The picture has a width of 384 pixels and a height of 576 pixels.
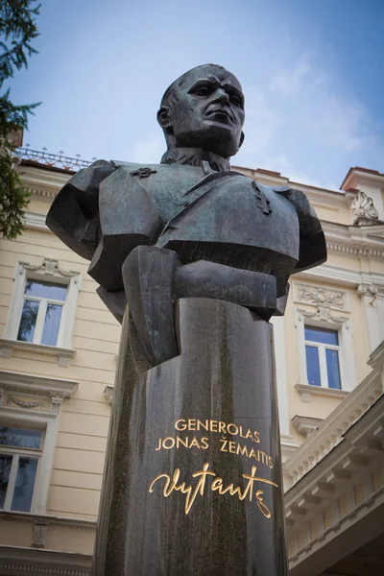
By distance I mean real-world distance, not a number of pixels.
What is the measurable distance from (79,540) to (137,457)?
9.87 m

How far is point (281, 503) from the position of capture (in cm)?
342

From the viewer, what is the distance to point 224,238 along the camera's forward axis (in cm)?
400

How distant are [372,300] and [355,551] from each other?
27.9 feet

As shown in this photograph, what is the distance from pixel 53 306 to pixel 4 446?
3404 millimetres

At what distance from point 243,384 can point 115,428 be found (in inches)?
26.9

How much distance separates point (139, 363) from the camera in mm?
3693

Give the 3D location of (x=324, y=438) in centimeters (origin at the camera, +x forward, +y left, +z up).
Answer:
(1033, -192, -219)

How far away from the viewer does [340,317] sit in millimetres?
17141

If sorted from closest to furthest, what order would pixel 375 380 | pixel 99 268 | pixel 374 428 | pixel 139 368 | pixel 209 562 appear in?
pixel 209 562 < pixel 139 368 < pixel 99 268 < pixel 374 428 < pixel 375 380

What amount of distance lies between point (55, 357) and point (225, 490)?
11.8 meters

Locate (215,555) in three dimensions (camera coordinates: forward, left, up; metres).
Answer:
(2.94, -0.10, -1.11)

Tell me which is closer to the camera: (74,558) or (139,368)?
(139,368)

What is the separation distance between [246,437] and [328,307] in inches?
562

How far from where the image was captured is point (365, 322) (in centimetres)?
1723

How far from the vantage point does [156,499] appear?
3.12 metres

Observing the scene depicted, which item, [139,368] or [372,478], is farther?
[372,478]

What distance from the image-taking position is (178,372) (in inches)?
136

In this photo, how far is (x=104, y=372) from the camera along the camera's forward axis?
1462cm

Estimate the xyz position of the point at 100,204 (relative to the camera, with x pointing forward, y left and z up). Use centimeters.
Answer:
(439, 57, 52)

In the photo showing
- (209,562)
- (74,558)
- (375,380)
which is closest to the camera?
(209,562)

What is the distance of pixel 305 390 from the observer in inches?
620
